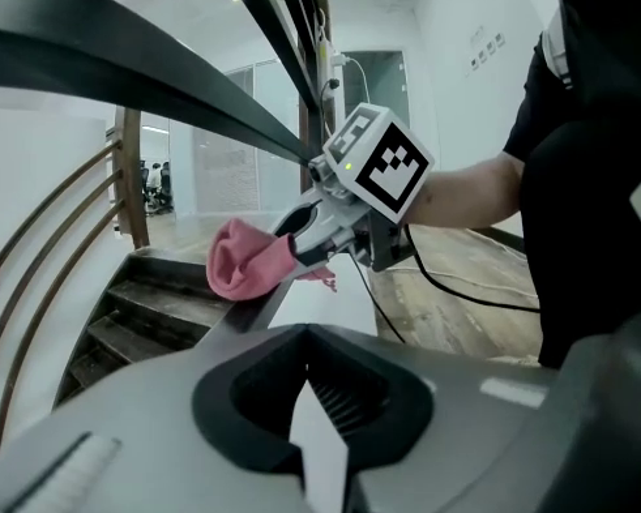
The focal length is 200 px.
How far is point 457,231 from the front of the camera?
4.873 feet

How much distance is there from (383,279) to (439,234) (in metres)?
0.967

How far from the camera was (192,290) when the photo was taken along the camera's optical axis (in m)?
0.916

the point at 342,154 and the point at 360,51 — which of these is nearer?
the point at 342,154

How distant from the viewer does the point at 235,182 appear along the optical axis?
257.4 cm

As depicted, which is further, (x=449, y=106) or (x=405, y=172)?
(x=449, y=106)

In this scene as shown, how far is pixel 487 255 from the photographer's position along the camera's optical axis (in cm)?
96.1

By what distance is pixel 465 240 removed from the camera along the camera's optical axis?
123.2cm

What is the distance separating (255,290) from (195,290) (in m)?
0.961

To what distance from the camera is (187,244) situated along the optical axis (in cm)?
118.0

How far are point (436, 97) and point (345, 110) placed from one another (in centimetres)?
114.2

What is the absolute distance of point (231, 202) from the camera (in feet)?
8.787

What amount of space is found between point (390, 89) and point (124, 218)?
122.31 inches

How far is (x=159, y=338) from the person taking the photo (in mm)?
746

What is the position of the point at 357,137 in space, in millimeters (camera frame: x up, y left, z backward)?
(87, -28, -130)

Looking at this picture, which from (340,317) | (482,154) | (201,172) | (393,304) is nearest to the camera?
(340,317)

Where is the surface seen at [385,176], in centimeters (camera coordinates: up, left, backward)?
(5.6, -4.7, -13.0)

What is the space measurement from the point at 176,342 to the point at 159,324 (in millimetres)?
152

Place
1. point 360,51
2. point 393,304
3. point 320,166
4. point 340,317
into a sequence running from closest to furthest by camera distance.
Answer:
1. point 320,166
2. point 340,317
3. point 393,304
4. point 360,51

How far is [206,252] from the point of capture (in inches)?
40.22

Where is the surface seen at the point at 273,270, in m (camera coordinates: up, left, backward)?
(-0.013, 0.040, -0.168)

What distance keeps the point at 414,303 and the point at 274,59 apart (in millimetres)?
3226

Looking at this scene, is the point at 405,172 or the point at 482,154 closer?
the point at 405,172
